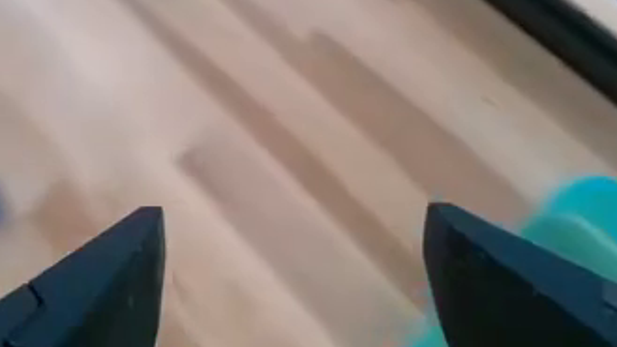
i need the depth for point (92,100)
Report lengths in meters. 0.364 m.
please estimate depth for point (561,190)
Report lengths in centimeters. 31.7 cm.
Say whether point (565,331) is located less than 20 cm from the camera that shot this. Yes.
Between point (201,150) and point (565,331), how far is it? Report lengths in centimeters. 29.4 cm.
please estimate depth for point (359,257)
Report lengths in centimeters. 33.0 cm.
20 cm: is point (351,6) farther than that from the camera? Yes.
